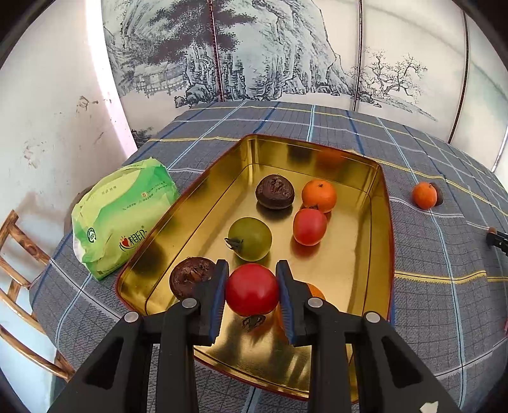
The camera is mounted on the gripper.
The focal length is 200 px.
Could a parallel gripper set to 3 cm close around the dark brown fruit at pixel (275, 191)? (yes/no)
No
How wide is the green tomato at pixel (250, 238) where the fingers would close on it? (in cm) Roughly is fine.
Close to 4 cm.
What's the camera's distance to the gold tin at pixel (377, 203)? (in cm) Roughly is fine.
18 cm or so.
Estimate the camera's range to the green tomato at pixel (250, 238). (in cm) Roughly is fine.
Approximately 15 cm.
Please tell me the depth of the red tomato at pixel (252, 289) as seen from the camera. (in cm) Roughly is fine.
Approximately 9 cm.
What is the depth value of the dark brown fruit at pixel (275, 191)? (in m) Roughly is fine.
Roughly 0.20 m.
